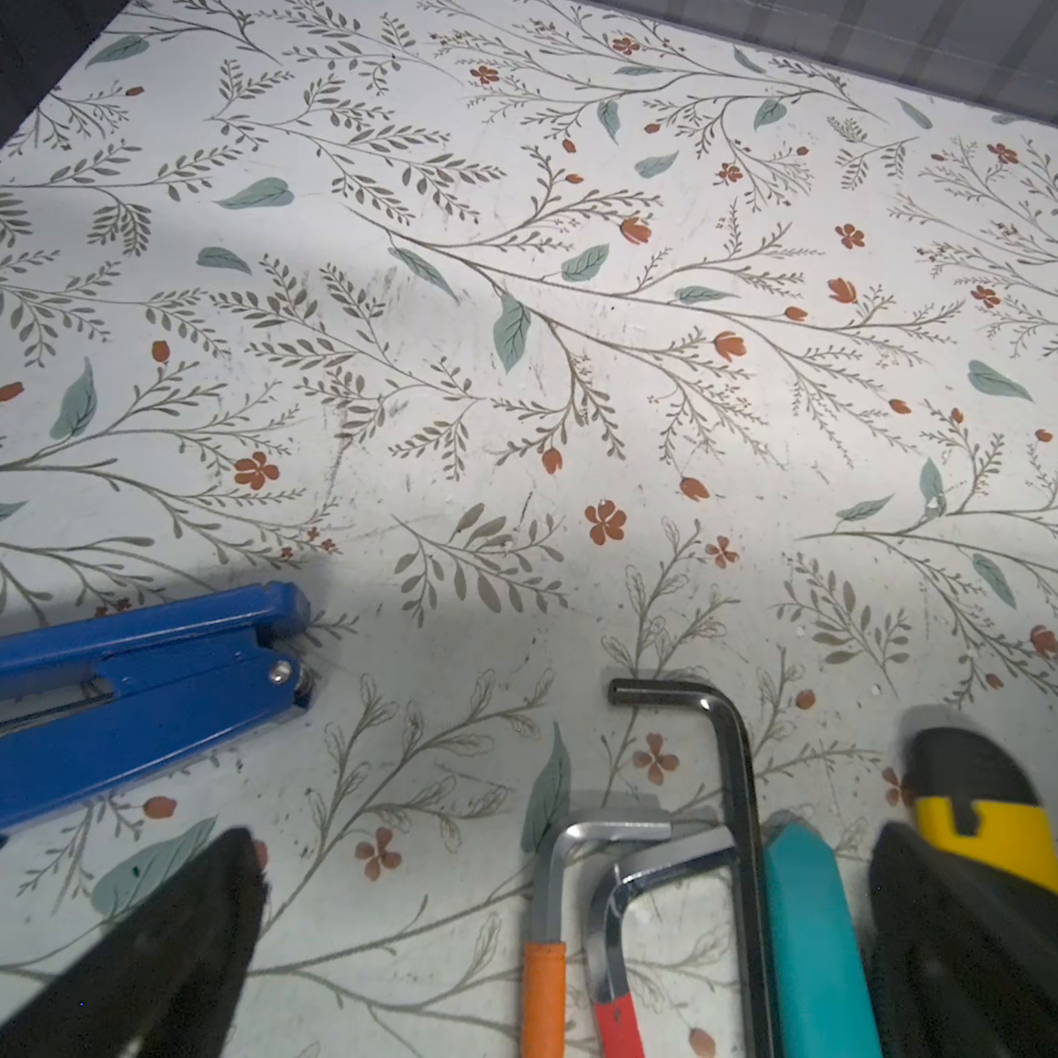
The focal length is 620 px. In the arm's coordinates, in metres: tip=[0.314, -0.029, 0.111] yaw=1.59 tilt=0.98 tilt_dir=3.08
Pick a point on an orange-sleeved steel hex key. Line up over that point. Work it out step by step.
Orange-sleeved steel hex key: at (545, 971)
Spot straight below the gripper: (517, 871)
Error right in the picture ≈ 0.008 m
Error up in the picture ≈ -0.022 m
Picture right, in the arm's axes = (cos(yaw), sin(yaw)) = (cos(1.59), sin(1.59)) = (-0.019, 1.000)
Picture up, in the arm's axes = (-sin(yaw), cos(yaw)) = (-1.000, -0.019)
Move = error right × picture right + error up × picture up = 0.008 × (-0.019, 1.000) + (-0.022) × (-1.000, -0.019) = (0.022, 0.008) m
New position = tip + move = (0.314, -0.029) + (0.022, 0.008) = (0.336, -0.021) m
Distance to move = √(0.022² + 0.008²) = 0.023 m
Lined up to begin with (within 0.02 m)? 0.023 ≥ 0.02, so no
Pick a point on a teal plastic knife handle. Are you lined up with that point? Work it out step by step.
Teal plastic knife handle: at (816, 930)
Spot straight below the gripper: (517, 871)
Error right in the picture ≈ 0.086 m
Error up in the picture ≈ -0.016 m
Picture right, in the arm's axes = (cos(yaw), sin(yaw)) = (cos(1.59), sin(1.59)) = (-0.019, 1.000)
Picture up, in the arm's axes = (-sin(yaw), cos(yaw)) = (-1.000, -0.019)
Move = error right × picture right + error up × picture up = 0.086 × (-0.019, 1.000) + (-0.016) × (-1.000, -0.019) = (0.014, 0.086) m
New position = tip + move = (0.314, -0.029) + (0.014, 0.086) = (0.328, 0.057) m
Distance to move = √(0.014² + 0.086²) = 0.087 m
Lined up (within 0.02 m)? 0.087 ≥ 0.02, so no
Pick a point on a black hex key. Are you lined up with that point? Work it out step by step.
Black hex key: at (730, 767)
Spot straight below the gripper: (517, 871)
Error right in the picture ≈ 0.069 m
Error up in the picture ≈ 0.027 m
Picture right, in the arm's axes = (cos(yaw), sin(yaw)) = (cos(1.59), sin(1.59)) = (-0.019, 1.000)
Picture up, in the arm's axes = (-sin(yaw), cos(yaw)) = (-1.000, -0.019)
Move = error right × picture right + error up × picture up = 0.069 × (-0.019, 1.000) + 0.027 × (-1.000, -0.019) = (-0.028, 0.068) m
New position = tip + move = (0.314, -0.029) + (-0.028, 0.068) = (0.286, 0.039) m
Distance to move = √((-0.028)² + 0.068²) = 0.074 m
Lined up (within 0.02 m)? 0.074 ≥ 0.02, so no
